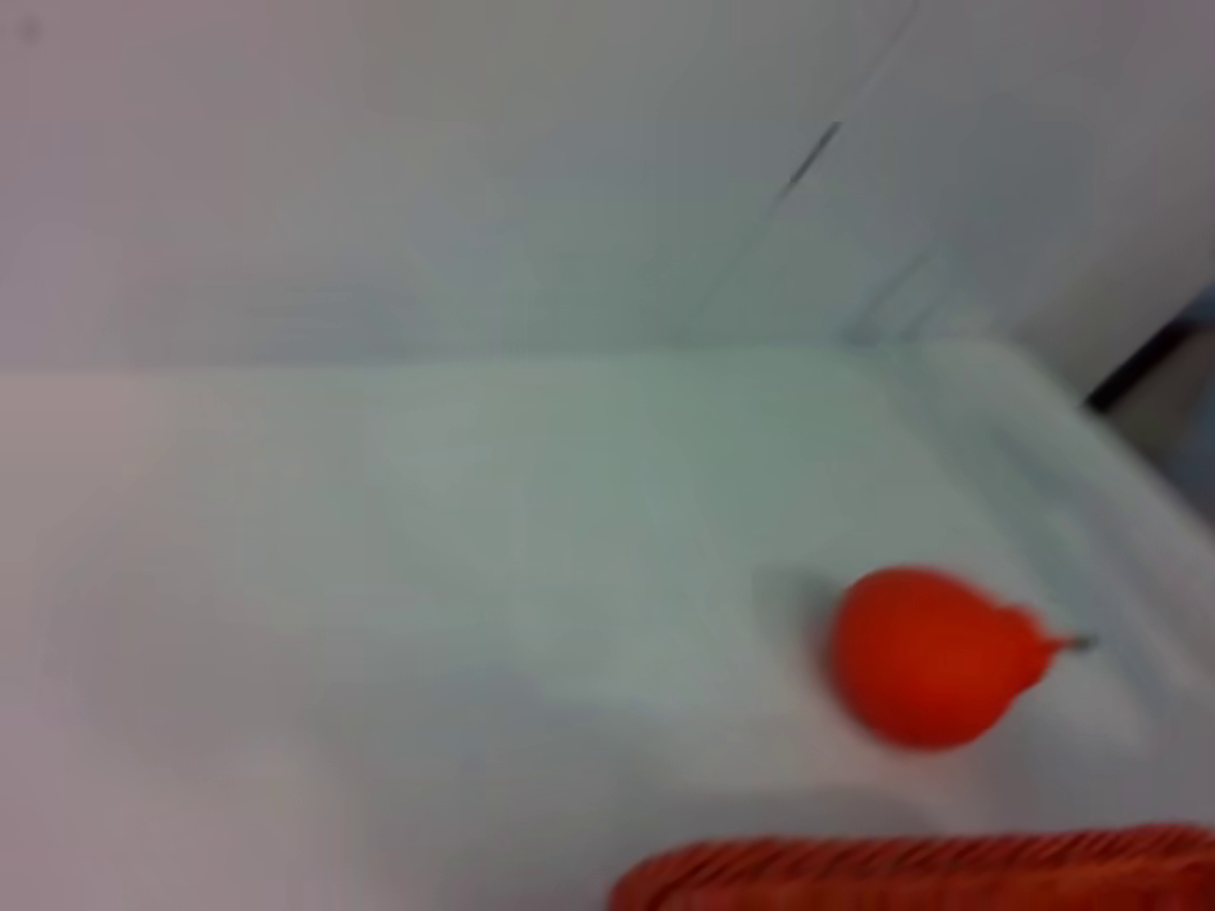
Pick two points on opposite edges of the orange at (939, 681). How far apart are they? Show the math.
Physical size ~ 7.6 cm
Edge pixels: (910, 749), (980, 591)
Apparent size = sqrt((980 - 910)**2 + (749 - 591)**2) = 173 px
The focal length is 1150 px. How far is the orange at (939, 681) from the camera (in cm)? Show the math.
Depth = focal length * physical size / apparent size = 1150 * 7.6 / 173 = 50.5 cm
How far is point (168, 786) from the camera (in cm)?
33.0
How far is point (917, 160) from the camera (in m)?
0.638
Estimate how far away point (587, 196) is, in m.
0.513
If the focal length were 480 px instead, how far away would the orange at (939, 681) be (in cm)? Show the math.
Depth = focal length * physical size / apparent size = 480 * 7.6 / 173 = 21.1 cm
